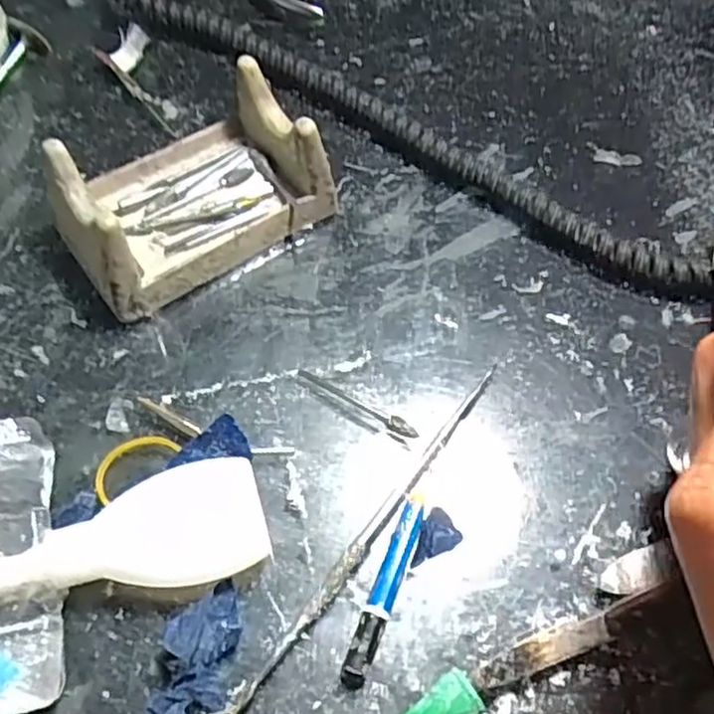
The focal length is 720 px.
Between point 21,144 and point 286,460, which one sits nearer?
point 286,460

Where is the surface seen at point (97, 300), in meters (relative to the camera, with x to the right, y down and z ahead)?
(-0.098, -0.021, 0.272)

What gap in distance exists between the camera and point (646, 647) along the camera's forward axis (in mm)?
217

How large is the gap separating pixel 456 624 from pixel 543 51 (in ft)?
0.908

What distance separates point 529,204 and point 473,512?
0.132m

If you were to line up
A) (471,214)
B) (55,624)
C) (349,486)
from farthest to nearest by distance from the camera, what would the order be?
(471,214) → (349,486) → (55,624)

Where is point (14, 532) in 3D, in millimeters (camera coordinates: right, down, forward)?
(-105, 54, 221)

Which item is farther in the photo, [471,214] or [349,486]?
[471,214]

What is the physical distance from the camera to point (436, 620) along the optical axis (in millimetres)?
222

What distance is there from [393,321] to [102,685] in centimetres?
15.5

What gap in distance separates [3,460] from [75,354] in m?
0.050

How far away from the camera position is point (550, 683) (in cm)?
21.1

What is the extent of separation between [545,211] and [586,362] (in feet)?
0.215

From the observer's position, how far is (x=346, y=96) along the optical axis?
32.2cm

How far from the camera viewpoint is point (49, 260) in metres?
0.283

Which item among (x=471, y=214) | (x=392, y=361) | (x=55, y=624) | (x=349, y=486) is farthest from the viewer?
(x=471, y=214)

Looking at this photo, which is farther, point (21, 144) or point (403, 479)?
point (21, 144)

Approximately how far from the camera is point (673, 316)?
28.1cm

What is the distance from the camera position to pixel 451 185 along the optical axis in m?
0.308

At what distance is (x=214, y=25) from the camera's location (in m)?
0.342

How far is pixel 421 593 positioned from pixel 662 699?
0.075 m

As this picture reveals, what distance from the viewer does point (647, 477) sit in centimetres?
24.6

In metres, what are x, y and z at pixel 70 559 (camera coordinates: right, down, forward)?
(-0.084, 0.059, 0.211)
